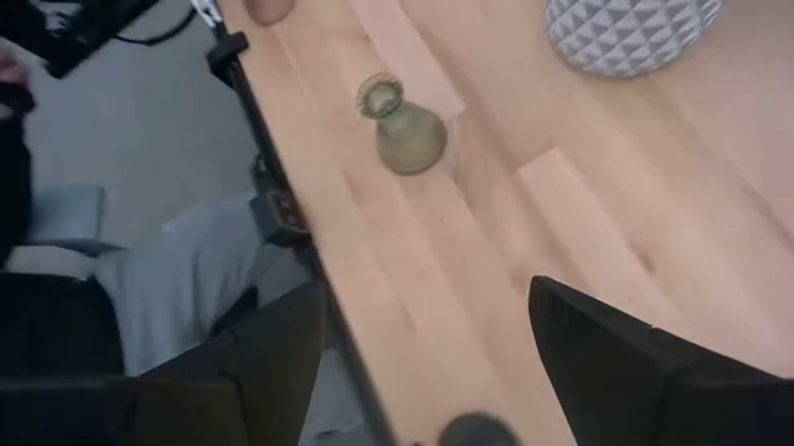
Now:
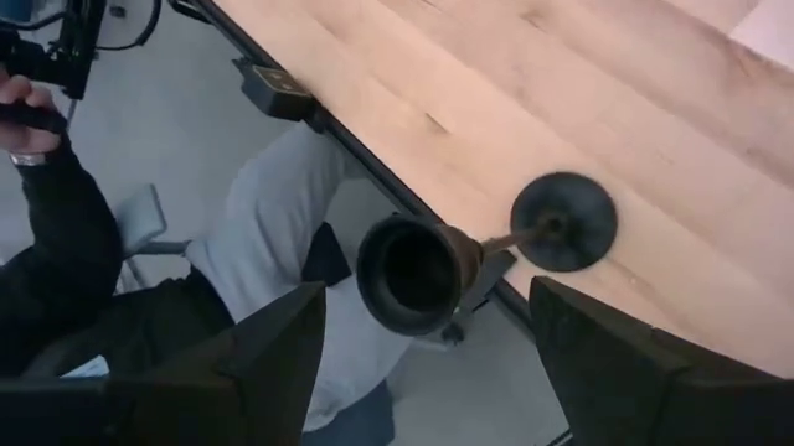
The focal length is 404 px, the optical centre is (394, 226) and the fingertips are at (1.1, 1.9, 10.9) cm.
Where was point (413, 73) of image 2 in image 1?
[406, 266]
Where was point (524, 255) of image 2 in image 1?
out of view
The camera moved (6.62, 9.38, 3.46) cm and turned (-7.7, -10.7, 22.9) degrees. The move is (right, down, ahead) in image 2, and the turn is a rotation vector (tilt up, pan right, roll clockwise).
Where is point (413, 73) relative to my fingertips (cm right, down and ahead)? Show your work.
Match in image 1: (406, 266)
Lens distortion: small
With the camera's turn undone = (406, 266) rotated by (7.7, 10.7, -22.9) degrees = (485, 190)
Shift in y = 190 - 73 = 117 px
Pixels from centre = 190 - 226 = -36 px
Depth = (focal length * move down - pixels from centre * move ahead) / shift = (404 * 9.38 - (-36) * 3.46) / 117 = (3789.52 - (-124.56)) / 117 = 3914.08 / 117 = 33.5 cm
Right of the camera = (x - centre x) * depth / focal length = (413 - 394) * 33.5 / 404 = 1.6 cm
Down from the camera = (y - centre y) * depth / focal length = (73 - 226) * 33.5 / 404 = -12.7 cm
Offset = (right, down, depth) - fingertips = (1.6, -12.7, 33.5) - (1.1, 1.9, 10.9) = (0.5, -14.6, 22.6) cm
Is that point where the fingertips would close? no
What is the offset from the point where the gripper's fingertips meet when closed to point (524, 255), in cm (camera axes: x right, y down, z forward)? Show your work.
Match in image 1: out of view, so can't triangulate
Depth by eye: about 28.9 cm
Right of the camera = (x - centre x) * depth / focal length = (524 - 394) * 28.9 / 404 = 9.3 cm
Down from the camera = (y - centre y) * depth / focal length = (255 - 226) * 28.9 / 404 = 2.1 cm
Offset = (right, down, depth) - fingertips = (9.3, 2.1, 28.9) - (1.1, 1.9, 10.9) = (8.2, 0.2, 18.0) cm
Is that point where the fingertips would close? no
